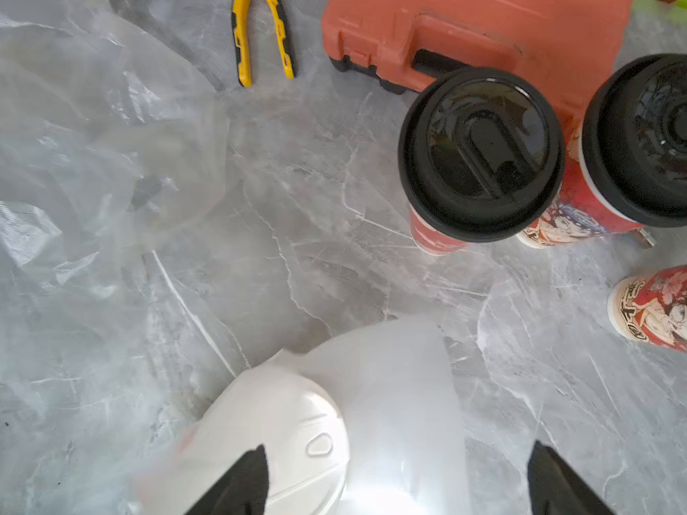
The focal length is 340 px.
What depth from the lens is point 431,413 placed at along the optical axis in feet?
1.047

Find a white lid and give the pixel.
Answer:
(306, 425)

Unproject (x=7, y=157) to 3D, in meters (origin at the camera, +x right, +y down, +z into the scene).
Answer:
(-0.326, -0.091, 0.393)

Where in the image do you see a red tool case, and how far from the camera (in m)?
[474, 19], 0.305 m

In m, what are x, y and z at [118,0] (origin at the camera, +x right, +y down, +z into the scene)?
(-0.240, -0.260, 0.425)

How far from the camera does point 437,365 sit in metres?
0.325

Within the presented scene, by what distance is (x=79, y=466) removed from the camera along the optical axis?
36.4 centimetres

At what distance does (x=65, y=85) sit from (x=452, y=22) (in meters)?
0.372

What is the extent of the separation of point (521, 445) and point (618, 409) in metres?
0.102

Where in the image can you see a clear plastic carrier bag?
(391, 373)

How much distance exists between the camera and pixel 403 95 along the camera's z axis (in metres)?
0.365

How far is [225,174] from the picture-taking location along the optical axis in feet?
1.256

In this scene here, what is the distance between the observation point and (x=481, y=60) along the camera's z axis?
12.54 inches

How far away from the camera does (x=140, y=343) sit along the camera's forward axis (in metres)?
0.371

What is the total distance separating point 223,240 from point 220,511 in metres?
0.314

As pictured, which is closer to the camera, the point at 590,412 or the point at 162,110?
the point at 590,412

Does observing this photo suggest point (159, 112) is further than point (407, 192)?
Yes

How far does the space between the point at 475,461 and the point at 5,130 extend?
21.51 inches

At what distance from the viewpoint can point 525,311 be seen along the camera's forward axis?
1.049ft

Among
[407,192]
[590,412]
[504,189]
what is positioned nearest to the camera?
[504,189]
